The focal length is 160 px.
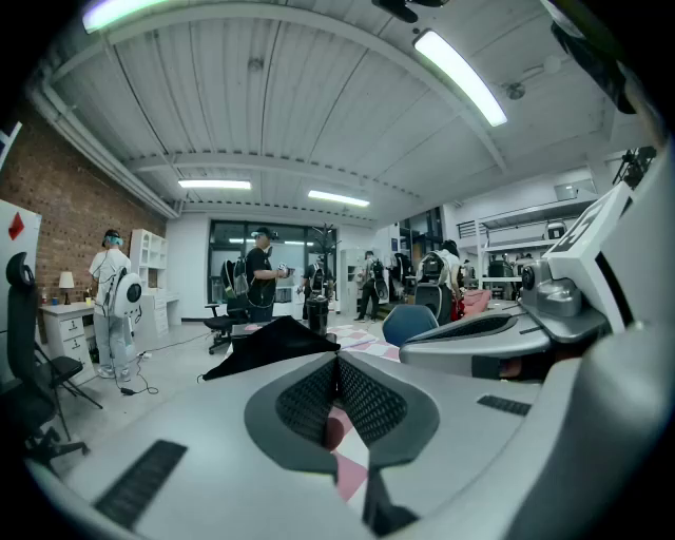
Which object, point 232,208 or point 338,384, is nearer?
point 338,384

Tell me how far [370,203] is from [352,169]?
1237 millimetres

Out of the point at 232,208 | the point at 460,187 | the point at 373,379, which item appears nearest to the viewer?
the point at 373,379

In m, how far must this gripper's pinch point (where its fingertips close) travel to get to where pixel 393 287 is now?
4.49

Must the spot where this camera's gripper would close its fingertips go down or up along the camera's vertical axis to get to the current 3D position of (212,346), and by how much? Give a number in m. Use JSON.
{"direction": "down", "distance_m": 1.000}

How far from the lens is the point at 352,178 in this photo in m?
2.62

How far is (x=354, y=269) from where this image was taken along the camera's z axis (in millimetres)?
4250

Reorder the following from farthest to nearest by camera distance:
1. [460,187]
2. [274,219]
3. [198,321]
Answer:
[274,219]
[198,321]
[460,187]

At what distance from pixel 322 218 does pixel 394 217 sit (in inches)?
80.98

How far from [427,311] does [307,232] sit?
13.035 feet

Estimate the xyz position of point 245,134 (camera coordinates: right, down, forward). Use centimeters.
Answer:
(-119.2, -182.0, 154.1)

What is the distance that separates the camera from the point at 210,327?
1.81 metres

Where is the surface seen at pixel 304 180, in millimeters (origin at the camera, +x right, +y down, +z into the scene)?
(-598, -1739, 2756)

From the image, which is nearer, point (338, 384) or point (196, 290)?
point (338, 384)

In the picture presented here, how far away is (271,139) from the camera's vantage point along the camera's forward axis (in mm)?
1716

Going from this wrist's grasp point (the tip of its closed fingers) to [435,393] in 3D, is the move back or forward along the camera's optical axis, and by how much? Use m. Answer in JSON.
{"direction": "back", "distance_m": 0.064}

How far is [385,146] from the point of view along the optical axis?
184.0cm

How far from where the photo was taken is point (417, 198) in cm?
324.0

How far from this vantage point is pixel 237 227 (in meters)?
3.79

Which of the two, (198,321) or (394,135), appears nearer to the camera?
(394,135)

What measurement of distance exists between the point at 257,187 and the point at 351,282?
123.36 inches

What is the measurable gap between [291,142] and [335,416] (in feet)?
8.78

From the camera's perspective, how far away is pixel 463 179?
2.23 meters

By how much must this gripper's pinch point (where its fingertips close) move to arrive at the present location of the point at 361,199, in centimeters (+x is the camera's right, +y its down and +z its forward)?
(47.0, -142.8, 273.6)

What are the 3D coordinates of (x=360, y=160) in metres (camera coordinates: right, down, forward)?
(0.383, -1.768, 2.211)

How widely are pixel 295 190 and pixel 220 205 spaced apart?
2.02 meters

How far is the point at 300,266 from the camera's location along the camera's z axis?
430.2cm
